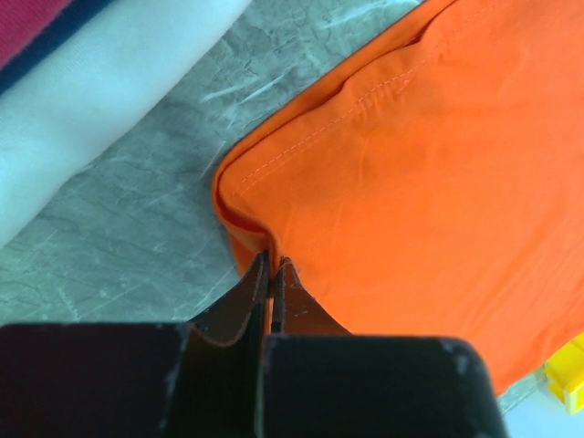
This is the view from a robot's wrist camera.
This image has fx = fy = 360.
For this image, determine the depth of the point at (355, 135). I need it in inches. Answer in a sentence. In camera coordinates, the point at (355, 135) has a depth of 6.8 in.
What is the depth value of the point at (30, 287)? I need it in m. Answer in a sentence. From the lens, the point at (30, 287) is about 0.152 m away.
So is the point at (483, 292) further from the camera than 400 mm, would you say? no
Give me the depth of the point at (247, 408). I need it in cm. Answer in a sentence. The point at (247, 408) is at a depth of 6.5 cm.
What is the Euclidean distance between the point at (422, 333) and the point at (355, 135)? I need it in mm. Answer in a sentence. Going straight from the point at (422, 333) to the point at (355, 135) covers 218 mm.
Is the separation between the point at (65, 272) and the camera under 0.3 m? yes
